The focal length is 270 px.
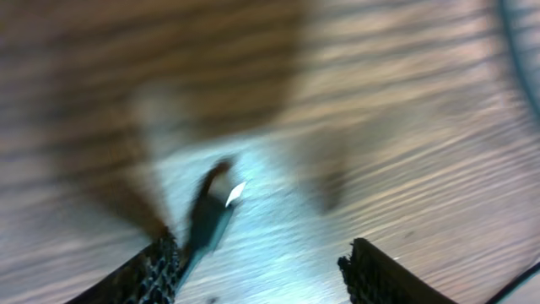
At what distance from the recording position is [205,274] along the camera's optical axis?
113 millimetres

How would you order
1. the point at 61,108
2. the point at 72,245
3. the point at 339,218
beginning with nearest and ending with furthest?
the point at 61,108 → the point at 72,245 → the point at 339,218

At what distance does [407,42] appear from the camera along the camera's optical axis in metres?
0.08

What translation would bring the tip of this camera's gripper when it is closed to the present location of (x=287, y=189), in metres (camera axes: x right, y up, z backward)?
(0.007, 0.021, -0.003)

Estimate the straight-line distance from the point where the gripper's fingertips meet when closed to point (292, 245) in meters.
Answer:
0.02

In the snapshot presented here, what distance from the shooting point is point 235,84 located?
0.242 feet

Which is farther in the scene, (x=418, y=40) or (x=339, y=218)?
(x=339, y=218)

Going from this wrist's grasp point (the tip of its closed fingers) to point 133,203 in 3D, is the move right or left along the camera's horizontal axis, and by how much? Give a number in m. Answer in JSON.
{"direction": "left", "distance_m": 0.042}

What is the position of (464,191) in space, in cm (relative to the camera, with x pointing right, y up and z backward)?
(9.0, -1.9, -12.4)

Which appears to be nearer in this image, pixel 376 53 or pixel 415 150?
pixel 376 53

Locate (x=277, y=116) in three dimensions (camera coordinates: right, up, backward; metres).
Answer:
(0.003, 0.010, -0.082)

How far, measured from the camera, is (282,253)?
117 millimetres

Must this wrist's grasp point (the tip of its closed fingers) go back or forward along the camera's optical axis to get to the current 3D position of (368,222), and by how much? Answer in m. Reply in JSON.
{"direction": "forward", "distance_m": 0.025}

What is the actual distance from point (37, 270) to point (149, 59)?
0.08 meters

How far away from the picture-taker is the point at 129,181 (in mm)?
82

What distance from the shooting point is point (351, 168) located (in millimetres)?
100

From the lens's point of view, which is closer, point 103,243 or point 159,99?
point 159,99

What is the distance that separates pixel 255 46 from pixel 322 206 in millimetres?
66

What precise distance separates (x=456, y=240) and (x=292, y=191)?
11.0 cm

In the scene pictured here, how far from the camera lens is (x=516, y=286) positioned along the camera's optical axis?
0.658ft

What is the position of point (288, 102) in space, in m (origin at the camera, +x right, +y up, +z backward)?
(0.006, 0.014, -0.080)

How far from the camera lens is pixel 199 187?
0.09m

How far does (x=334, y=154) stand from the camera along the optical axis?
3.74 inches

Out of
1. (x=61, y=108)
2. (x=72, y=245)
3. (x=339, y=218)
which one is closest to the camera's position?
(x=61, y=108)

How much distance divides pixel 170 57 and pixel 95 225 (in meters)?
0.06

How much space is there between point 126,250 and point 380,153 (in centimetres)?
9.7
